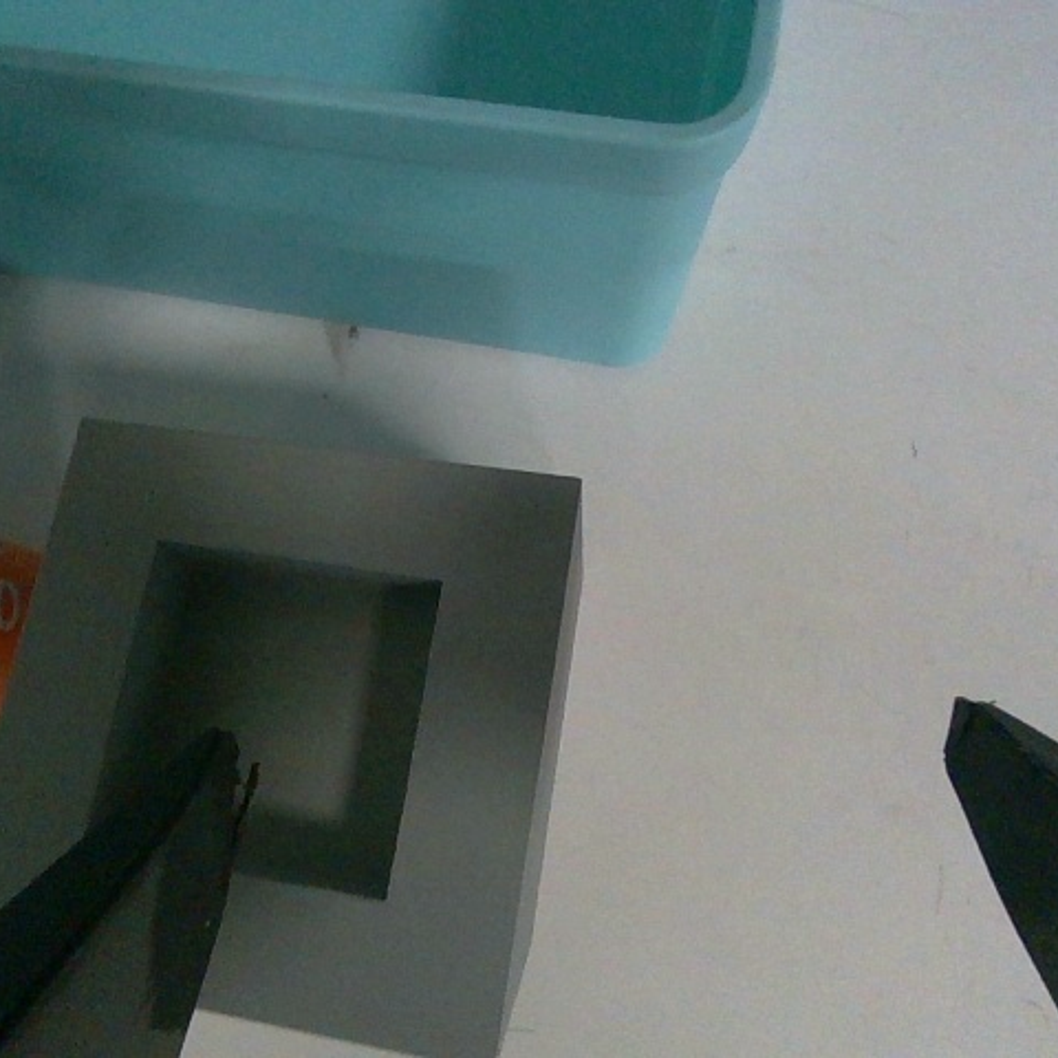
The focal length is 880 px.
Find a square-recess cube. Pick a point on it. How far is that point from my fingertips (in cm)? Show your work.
Where the fingertips would meet: at (554, 736), depth ≈ 10.0 cm
Square-recess cube: at (474, 706), depth ≈ 14.0 cm
Forward = object depth − fingertip depth = 14.0 − 10.0 = 4.0 cm
Right of the fingertips ≈ -1.0 cm
Down from the fingertips ≈ 0.4 cm
Distance = √(forward² + right² + down²) = √(4.0² + (-1.0)² + 0.4²) = 4.1 cm
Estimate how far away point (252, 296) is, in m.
0.237
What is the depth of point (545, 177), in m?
0.150
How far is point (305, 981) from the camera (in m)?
0.132
